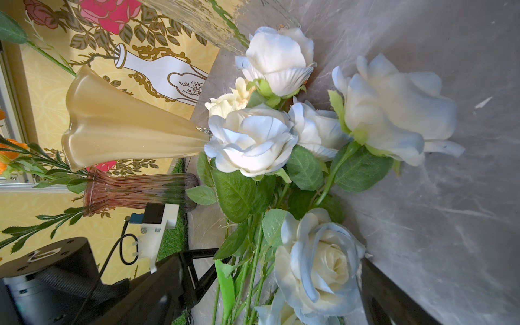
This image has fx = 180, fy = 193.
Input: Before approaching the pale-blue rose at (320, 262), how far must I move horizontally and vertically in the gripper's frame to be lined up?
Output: 4.3 cm right, then 4.3 cm down
